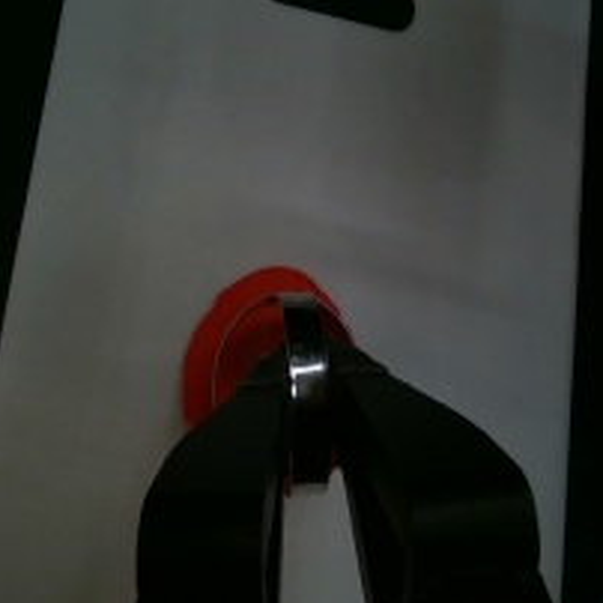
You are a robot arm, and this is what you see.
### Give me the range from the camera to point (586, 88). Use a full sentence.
From the viewpoint of this photo, point (586, 88) is 10.7 inches away.

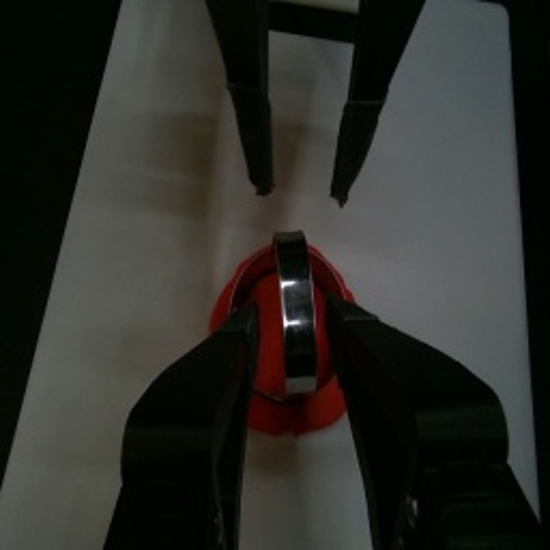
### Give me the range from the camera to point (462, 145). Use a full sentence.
From the viewpoint of this photo, point (462, 145) is 8.8 inches away.

